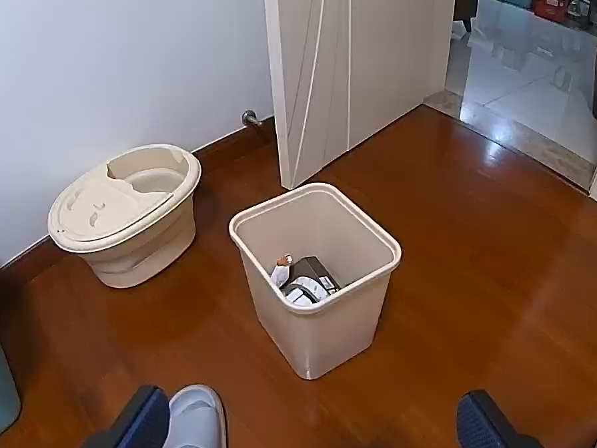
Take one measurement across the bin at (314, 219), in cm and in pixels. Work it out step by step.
Physical size ≈ 31.4 cm
Opposite edges: (277, 198), (368, 347)
Size in the image = √((368 − 277)² + (347 − 198)²) = 175 px
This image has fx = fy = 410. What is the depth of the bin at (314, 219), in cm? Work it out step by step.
Depth = focal length × physical size / size in the image = 410 × 31.4 / 175 = 73.6 cm
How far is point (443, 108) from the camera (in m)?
1.432
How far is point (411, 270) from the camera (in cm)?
91.3
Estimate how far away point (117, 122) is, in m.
0.901
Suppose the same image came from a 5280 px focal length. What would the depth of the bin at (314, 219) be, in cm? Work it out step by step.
Depth = focal length × physical size / size in the image = 5280 × 31.4 / 175 = 947.4 cm
